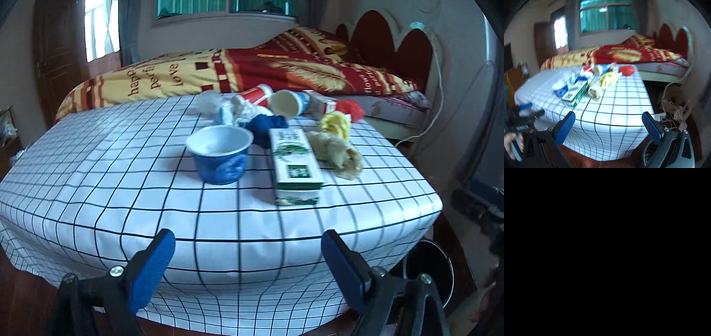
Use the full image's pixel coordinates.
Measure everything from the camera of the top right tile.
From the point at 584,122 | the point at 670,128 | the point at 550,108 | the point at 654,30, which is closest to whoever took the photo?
the point at 584,122

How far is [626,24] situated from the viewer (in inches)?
63.42

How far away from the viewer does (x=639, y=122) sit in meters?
0.198

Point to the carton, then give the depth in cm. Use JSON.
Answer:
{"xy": [575, 93], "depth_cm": 27.2}

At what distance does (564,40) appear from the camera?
2.125 metres

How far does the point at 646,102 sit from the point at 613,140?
7.71 inches

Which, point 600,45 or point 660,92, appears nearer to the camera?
point 660,92

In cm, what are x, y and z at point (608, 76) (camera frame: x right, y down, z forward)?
(-0.1, -5.4, 34.5)

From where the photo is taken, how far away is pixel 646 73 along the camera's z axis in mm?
702

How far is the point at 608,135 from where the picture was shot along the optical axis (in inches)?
9.32

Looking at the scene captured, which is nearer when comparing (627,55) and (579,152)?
(579,152)

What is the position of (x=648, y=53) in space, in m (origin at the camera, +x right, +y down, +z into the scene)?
(0.370, -0.335, 0.615)

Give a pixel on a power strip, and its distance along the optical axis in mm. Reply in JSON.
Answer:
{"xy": [660, 115], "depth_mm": 605}

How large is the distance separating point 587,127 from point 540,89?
0.445 m

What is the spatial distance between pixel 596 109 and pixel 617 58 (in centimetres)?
52.6

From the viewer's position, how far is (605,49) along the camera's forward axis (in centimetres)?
82.7

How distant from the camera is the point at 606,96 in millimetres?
304

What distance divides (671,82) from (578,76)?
3.040 feet

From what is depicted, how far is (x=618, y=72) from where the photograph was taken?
1.452 ft
